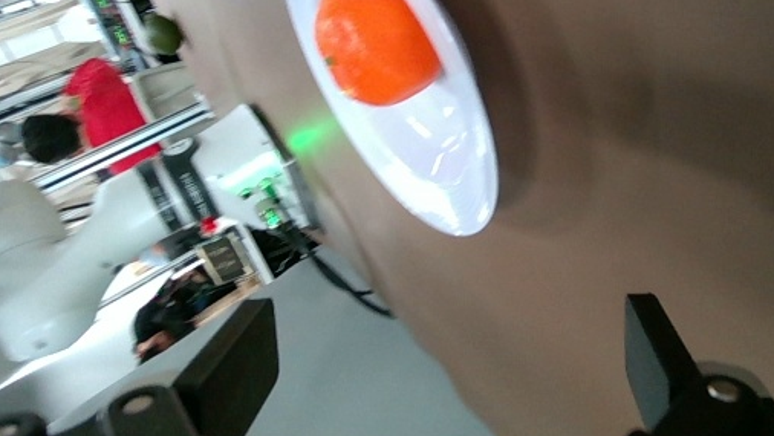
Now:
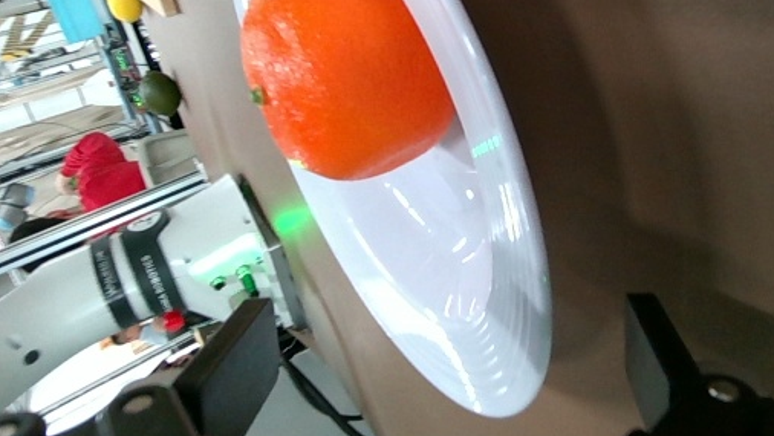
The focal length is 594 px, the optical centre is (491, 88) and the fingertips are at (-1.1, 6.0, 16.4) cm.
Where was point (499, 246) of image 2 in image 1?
[470, 138]
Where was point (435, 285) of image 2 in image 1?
[432, 166]
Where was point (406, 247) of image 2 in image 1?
[412, 145]
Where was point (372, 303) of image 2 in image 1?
[389, 182]
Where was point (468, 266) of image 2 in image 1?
[454, 153]
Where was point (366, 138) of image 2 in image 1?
[394, 82]
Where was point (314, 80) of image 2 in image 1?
[364, 51]
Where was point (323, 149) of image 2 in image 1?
[368, 89]
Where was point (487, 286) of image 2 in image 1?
[465, 162]
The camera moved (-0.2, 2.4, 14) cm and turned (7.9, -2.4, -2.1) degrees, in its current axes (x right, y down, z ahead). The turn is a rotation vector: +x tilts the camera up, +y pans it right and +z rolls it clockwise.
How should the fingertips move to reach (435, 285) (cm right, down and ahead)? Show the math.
Match in image 1: (432, 166)
Lens distortion: small
Without the rotation = (432, 166) rotated by (-7.9, 2.4, 2.1) degrees = (451, 249)
Parallax in y = 249 - 285 = -36 px
Pixels from centre = 249 - 88 = 161 px
Depth = (focal length * move down - pixels from centre * move ahead) / parallax = (594 * 2.4 - 161 * 14) / (-36) = (1425.6 - 2254) / (-36) = -828.4 / (-36) = 23.0 cm
Right of the camera = (x - centre x) * depth / focal length = (435 - 491) * 23.0 / 594 = -2.2 cm
Down from the camera = (y - centre y) * depth / focal length = (285 - 88) * 23.0 / 594 = 7.6 cm
From the fingertips = (right, down, depth) - fingertips = (-2.2, 7.6, 23.0) - (-1.1, 6.0, 16.4) = (-1.1, 1.6, 6.6) cm
Between the fingers? no
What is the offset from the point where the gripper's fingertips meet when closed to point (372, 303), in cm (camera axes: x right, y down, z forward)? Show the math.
Match in image 1: (389, 182)
Lens distortion: small
Without the rotation = (389, 182) rotated by (-7.9, 2.4, 2.1) degrees = (407, 264)
Parallax in y = 264 - 303 = -39 px
Pixels from centre = 264 - 88 = 176 px
Depth = (focal length * move down - pixels from centre * move ahead) / parallax = (594 * 2.4 - 176 * 14) / (-39) = (1425.6 - 2464) / (-39) = -1038.4 / (-39) = 26.6 cm
Right of the camera = (x - centre x) * depth / focal length = (372 - 491) * 26.6 / 594 = -5.3 cm
Down from the camera = (y - centre y) * depth / focal length = (303 - 88) * 26.6 / 594 = 9.6 cm
From the fingertips = (right, down, depth) - fingertips = (-5.3, 9.6, 26.6) - (-1.1, 6.0, 16.4) = (-4.2, 3.6, 10.2) cm
Between the fingers? no
